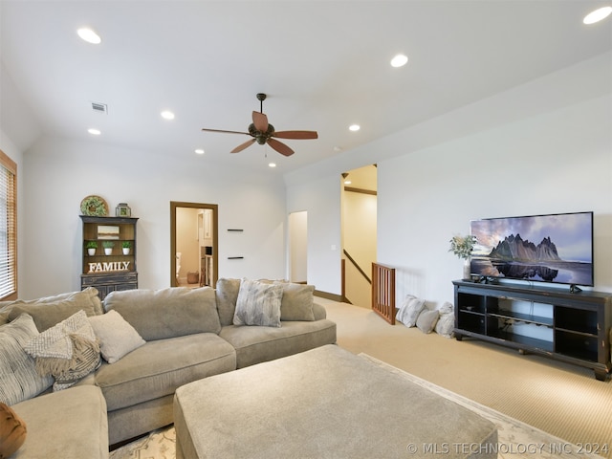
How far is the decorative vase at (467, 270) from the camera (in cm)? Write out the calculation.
Edges: (466, 258), (466, 279)
Actual size ~ 29.7 cm
Size in the image = 279 - 258 = 21 px
Focal length ~ 280 px
Depth = focal length * actual size / size in the image = 280 * 29.7 / 21 = 396.0 cm
